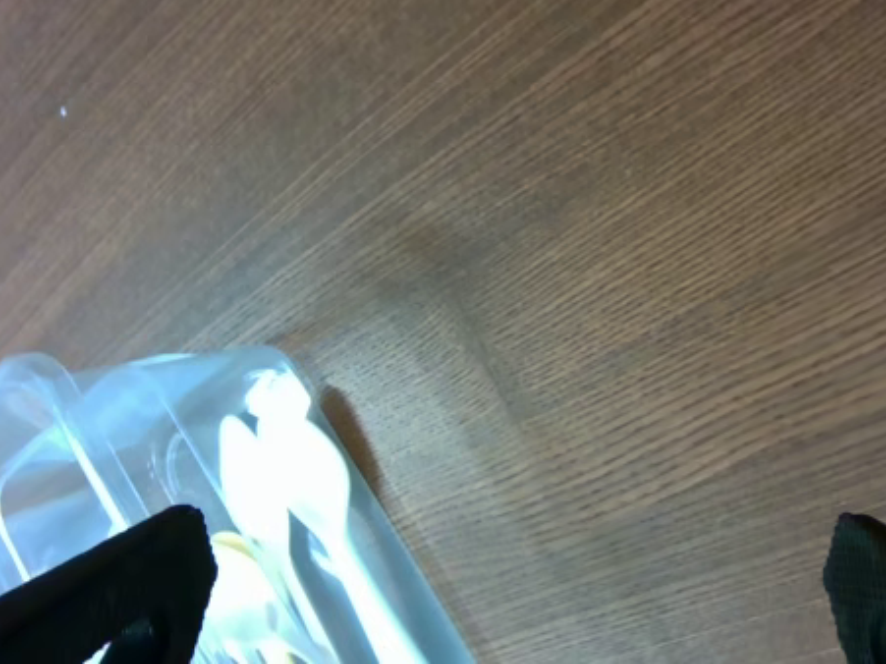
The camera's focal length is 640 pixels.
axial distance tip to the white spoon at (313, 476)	13.7 centimetres
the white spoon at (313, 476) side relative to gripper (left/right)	left
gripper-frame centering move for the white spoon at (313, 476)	8.5 centimetres left / 10.1 centimetres down
